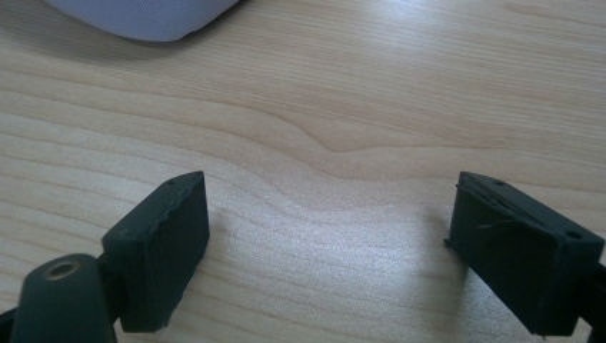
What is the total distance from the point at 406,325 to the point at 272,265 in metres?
0.044

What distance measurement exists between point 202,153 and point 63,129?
5.9cm

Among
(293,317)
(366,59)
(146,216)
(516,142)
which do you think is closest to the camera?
(146,216)

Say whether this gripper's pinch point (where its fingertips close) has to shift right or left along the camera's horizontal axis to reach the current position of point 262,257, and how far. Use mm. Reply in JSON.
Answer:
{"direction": "left", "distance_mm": 22}

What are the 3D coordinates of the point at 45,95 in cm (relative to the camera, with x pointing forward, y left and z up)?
(13.3, 11.1, 3.3)

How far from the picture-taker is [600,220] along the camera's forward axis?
106 mm

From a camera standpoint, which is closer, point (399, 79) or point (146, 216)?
point (146, 216)

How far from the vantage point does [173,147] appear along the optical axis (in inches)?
4.72

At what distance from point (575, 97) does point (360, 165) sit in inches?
3.94

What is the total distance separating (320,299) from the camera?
3.72 inches

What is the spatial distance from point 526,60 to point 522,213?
4.41 inches

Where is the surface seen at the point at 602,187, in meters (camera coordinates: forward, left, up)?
(0.112, -0.109, -0.006)

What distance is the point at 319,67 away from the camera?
14.0 cm

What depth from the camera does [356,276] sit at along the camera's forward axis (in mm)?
98

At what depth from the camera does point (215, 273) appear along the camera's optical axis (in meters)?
0.098

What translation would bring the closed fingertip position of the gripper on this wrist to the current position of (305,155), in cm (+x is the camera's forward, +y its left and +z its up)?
(0.6, 0.8, 1.3)

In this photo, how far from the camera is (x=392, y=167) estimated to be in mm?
116

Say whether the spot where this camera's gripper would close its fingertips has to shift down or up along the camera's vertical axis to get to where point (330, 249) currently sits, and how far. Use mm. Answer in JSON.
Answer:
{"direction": "down", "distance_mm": 19}

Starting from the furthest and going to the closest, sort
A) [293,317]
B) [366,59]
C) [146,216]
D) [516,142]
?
[366,59], [516,142], [293,317], [146,216]

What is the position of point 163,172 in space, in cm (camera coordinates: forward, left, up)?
(11.5, 5.1, 0.0)

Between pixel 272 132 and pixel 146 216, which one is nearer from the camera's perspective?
pixel 146 216

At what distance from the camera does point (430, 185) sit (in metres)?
0.113

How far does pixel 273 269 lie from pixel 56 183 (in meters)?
0.086

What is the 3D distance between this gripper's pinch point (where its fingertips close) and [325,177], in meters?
0.004

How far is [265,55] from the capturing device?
5.66 inches

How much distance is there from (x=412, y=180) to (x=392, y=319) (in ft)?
0.157
